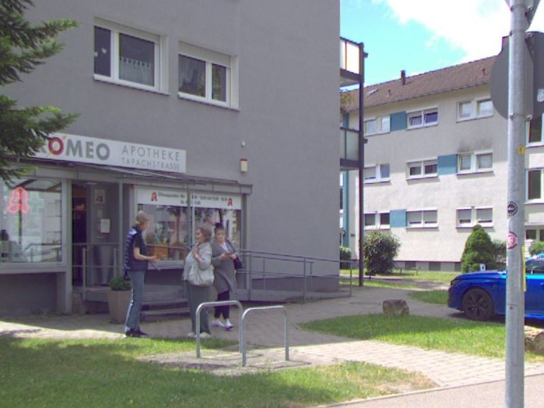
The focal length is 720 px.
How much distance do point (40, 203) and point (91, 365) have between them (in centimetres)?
672

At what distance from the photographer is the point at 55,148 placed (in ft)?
44.6

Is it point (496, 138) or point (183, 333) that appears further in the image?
point (496, 138)

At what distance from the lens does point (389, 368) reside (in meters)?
8.18

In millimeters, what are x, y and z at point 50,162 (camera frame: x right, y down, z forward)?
(-4360, -780, 14002)

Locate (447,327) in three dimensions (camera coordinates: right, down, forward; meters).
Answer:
(2.95, 2.01, 12.05)

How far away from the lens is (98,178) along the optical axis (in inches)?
585

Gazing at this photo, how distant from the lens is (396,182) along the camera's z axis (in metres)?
40.4

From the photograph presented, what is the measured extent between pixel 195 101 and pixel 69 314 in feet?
20.3

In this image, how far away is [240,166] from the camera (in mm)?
18230

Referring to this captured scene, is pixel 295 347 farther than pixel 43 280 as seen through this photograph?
No

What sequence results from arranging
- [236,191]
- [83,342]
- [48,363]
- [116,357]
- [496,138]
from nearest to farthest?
[48,363], [116,357], [83,342], [236,191], [496,138]

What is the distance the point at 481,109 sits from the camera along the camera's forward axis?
121 feet

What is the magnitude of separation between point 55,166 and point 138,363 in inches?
264

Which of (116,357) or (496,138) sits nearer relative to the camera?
(116,357)

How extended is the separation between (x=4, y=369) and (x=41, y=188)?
8167 millimetres

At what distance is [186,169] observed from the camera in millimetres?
16800

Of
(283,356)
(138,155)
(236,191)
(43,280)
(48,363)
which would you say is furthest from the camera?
(236,191)

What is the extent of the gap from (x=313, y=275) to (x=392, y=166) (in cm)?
2212

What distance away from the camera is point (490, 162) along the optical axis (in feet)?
119

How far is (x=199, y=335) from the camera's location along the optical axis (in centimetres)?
905

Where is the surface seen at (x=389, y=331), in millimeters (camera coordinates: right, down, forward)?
(1839, 1945, 11204)

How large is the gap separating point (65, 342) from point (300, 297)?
8165mm
